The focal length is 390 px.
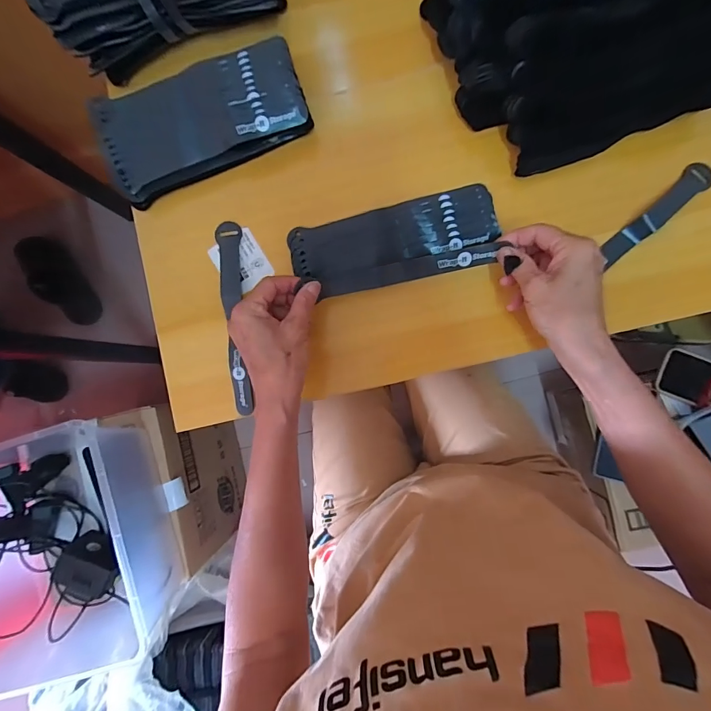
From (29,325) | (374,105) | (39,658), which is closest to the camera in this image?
(374,105)

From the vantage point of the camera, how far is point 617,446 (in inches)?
12.52

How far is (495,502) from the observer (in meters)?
0.33

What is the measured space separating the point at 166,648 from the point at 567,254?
0.81 m

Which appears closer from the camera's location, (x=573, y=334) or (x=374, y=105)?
(x=573, y=334)

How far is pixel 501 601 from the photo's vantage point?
0.736 feet

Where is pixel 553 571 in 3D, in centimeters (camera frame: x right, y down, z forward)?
(11.8, 12.8, 23.5)

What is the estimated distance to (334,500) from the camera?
47.3 cm

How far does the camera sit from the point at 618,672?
170mm

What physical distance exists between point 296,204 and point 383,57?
17.1 cm

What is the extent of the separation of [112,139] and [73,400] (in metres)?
0.83

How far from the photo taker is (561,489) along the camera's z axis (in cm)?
42.4

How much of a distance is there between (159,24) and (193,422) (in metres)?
0.39

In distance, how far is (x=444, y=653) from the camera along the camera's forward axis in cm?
20.1

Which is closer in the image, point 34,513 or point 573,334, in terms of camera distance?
point 573,334

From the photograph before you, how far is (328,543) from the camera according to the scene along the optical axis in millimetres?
464

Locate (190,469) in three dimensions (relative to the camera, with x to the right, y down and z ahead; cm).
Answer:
(-29.2, 20.1, 69.7)

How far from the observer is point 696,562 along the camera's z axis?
29.9 cm

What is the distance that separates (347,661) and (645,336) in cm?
88.8

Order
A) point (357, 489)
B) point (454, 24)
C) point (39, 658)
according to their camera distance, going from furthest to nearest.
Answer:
point (39, 658) > point (357, 489) > point (454, 24)

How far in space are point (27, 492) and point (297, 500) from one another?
54.5 centimetres

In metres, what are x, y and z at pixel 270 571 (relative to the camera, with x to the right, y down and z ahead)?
(-0.067, 0.169, 0.309)

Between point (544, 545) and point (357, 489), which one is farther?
point (357, 489)
